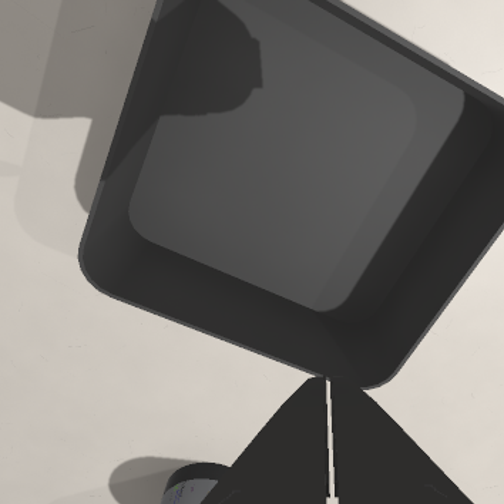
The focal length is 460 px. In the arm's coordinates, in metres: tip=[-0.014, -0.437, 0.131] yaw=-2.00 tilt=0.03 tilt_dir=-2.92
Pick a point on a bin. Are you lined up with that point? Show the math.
Bin: pixel (303, 182)
Where the gripper would land: (314, 181)
Gap right in the picture ≈ -0.006 m
Gap up in the picture ≈ -0.001 m
Picture right, in the arm's axes = (cos(yaw), sin(yaw)) = (cos(-2.00), sin(-2.00)) = (-0.416, -0.909)
Picture up, in the arm's axes = (-sin(yaw), cos(yaw)) = (0.909, -0.416)
Move = gap right × picture right + gap up × picture up = -0.006 × (-0.416, -0.909) + (-0.001) × (0.909, -0.416) = (0.002, 0.006) m
Goal = tip + move = (-0.014, -0.437) + (0.002, 0.006) = (-0.012, -0.431) m
Length of the move = √(0.002² + 0.006²) = 0.006 m
Lined up (within 0.02 m)? 0.006 < 0.02, so yes
